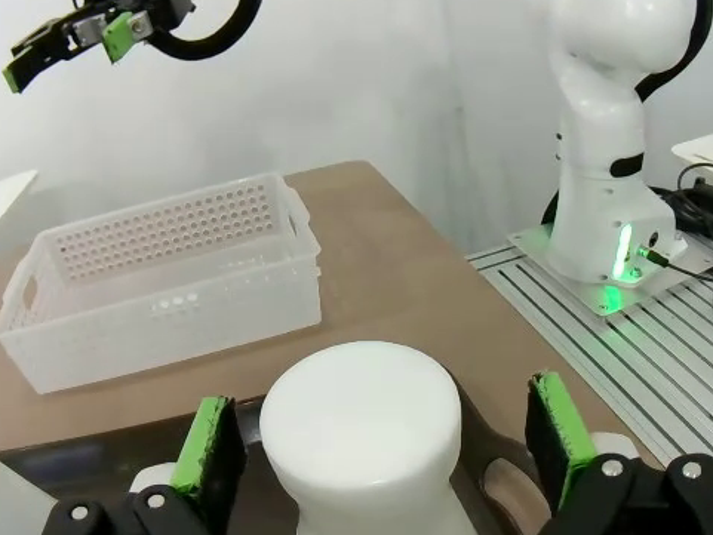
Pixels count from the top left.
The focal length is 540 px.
Depth estimate for the point at (73, 180), please.
A) 216cm
B) 731cm
C) 117cm
D) 397cm
Answer: C
Let me know the depth of the point at (615, 338).
A) 21cm
B) 58cm
C) 96cm
D) 35cm
Answer: B
Which sits in front relative to the camera, the point at (472, 168) or the point at (574, 227)?
A) the point at (472, 168)
B) the point at (574, 227)
Answer: B
